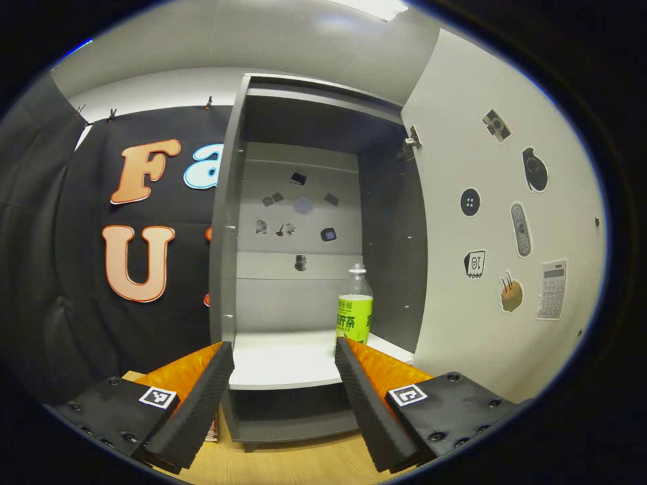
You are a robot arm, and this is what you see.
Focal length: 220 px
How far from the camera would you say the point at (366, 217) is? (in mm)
607 mm
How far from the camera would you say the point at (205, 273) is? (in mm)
596 mm
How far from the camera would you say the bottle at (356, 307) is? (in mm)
335 mm
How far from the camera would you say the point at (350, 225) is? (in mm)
613 mm
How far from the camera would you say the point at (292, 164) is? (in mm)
595 mm
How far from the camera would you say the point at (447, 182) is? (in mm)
322 mm
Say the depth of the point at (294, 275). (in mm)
534 mm
